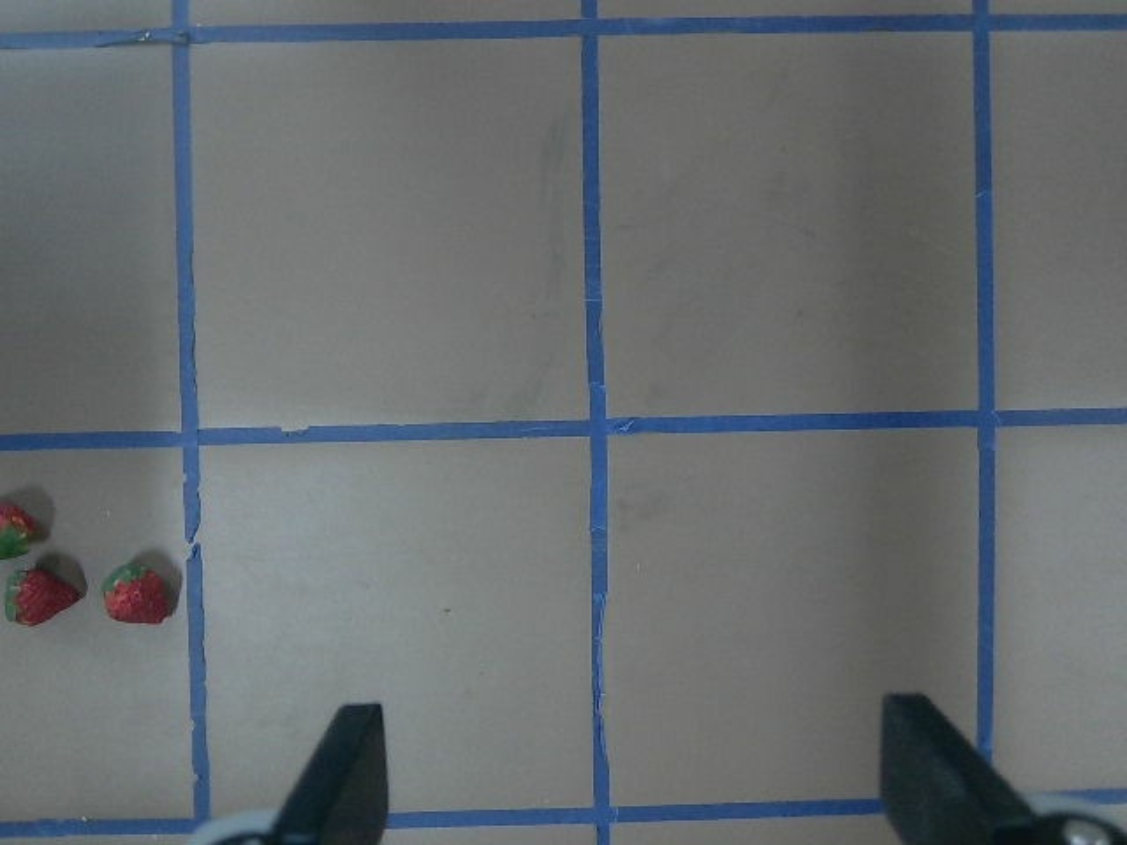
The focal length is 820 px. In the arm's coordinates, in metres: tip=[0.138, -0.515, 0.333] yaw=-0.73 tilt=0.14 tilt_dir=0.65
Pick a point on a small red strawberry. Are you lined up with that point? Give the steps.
Small red strawberry: at (37, 594)
Going straight down, the gripper lands at: (579, 537)
Offset right in the image ≈ -0.312 m
Offset up in the image ≈ -0.024 m
Image right, in the arm's axes = (cos(yaw), sin(yaw)) = (cos(-0.73), sin(-0.73)) = (0.745, -0.667)
Image up, in the arm's axes = (-sin(yaw), cos(yaw)) = (0.667, 0.745)
Move = offset right × image right + offset up × image up = -0.312 × (0.745, -0.667) + (-0.024) × (0.667, 0.745) = (-0.248, 0.190) m
Target = tip + move = (0.138, -0.515) + (-0.248, 0.190) = (-0.110, -0.325) m
Distance to move = √((-0.248)² + 0.190²) = 0.312 m
Lined up (within 0.02 m)? 0.312 ≥ 0.02, so no
